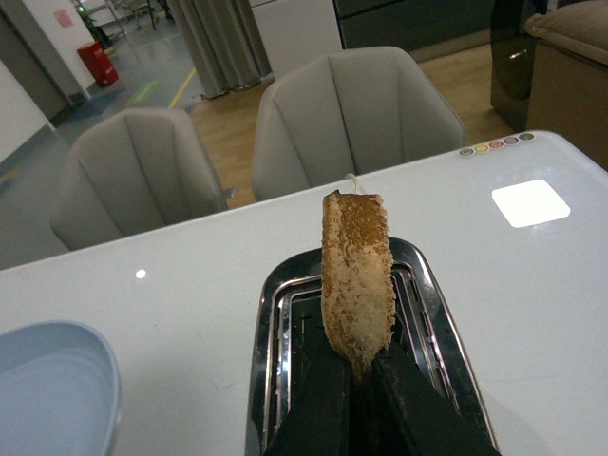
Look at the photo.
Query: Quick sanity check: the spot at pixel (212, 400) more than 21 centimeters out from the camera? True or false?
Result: true
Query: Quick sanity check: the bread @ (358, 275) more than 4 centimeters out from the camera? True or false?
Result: true
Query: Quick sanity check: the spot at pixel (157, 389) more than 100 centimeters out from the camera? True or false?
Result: false
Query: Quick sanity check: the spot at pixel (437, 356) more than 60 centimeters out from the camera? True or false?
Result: false
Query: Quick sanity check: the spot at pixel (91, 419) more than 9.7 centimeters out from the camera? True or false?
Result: true
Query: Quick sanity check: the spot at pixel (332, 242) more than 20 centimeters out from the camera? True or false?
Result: false
